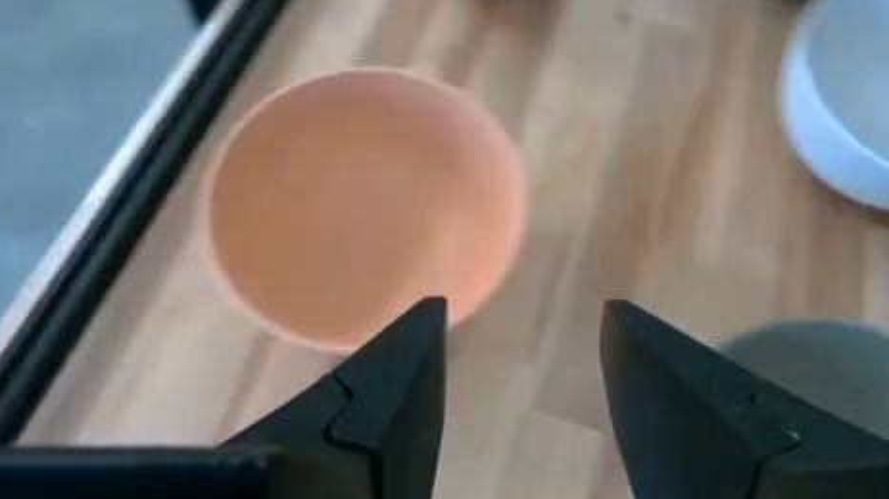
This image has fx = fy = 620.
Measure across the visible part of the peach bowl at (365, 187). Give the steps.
Real size ~ 15.0 cm
Edges: (208, 247), (521, 163)
Apparent size = sqrt((521 - 208)**2 + (247 - 163)**2) = 324 px
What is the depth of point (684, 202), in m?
0.39
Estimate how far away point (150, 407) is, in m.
0.32
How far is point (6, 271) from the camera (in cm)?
124.6
